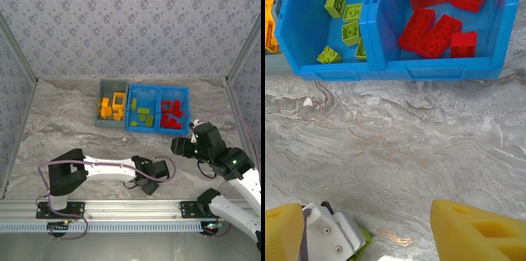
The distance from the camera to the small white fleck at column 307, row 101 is 40.6 centimetres.
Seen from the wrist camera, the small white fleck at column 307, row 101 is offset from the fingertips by 10.8 centimetres left.
